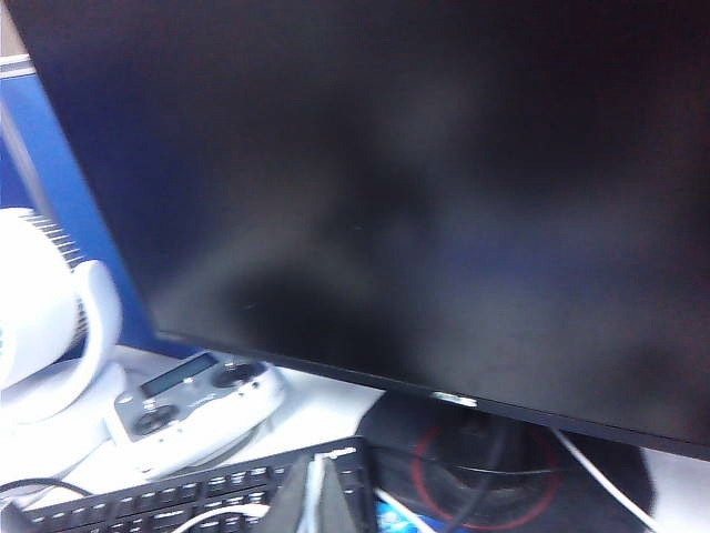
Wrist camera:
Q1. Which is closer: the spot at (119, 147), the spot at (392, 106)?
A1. spot at (392, 106)

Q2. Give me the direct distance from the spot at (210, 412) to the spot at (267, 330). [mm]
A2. 157

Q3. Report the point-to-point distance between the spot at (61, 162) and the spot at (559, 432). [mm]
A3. 664

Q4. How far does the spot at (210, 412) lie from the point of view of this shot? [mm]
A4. 510

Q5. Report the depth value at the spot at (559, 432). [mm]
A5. 427

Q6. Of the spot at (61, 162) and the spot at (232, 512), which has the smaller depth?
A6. spot at (232, 512)

